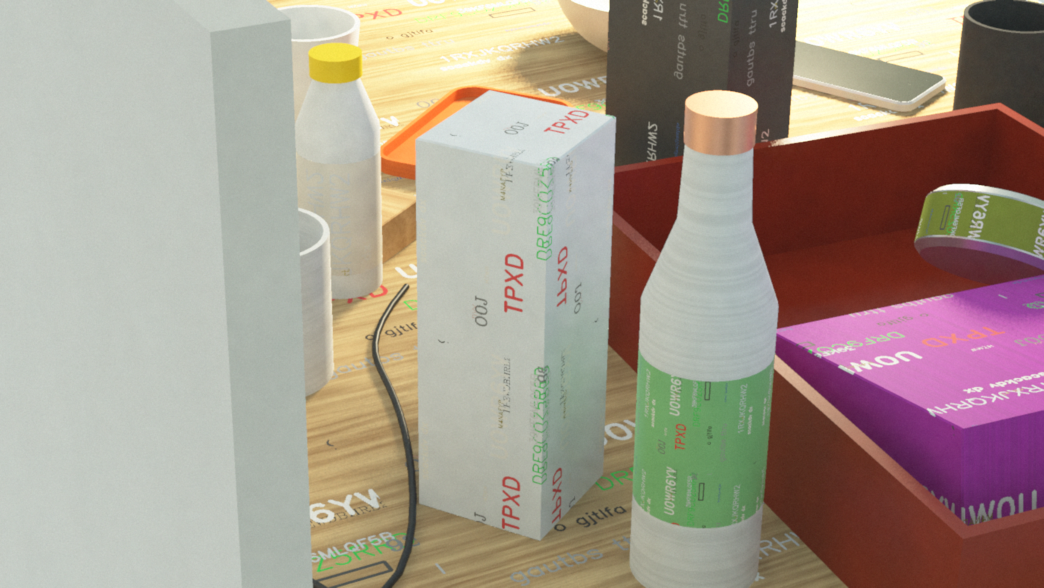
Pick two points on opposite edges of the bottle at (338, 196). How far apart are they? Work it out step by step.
Real size ≈ 14.9 cm
Edge pixels: (335, 42), (341, 298)
Apparent size = √((341 - 335)² + (298 - 42)²) = 256 px
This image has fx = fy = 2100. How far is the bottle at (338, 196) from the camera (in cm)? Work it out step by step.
Distance = focal length × real size / apparent size = 2100 × 14.9 / 256 = 122.2 cm
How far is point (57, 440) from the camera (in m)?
0.71
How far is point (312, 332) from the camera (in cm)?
110.5
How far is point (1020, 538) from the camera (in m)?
0.88
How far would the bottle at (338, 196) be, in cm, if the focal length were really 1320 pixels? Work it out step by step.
Distance = focal length × real size / apparent size = 1320 × 14.9 / 256 = 76.8 cm
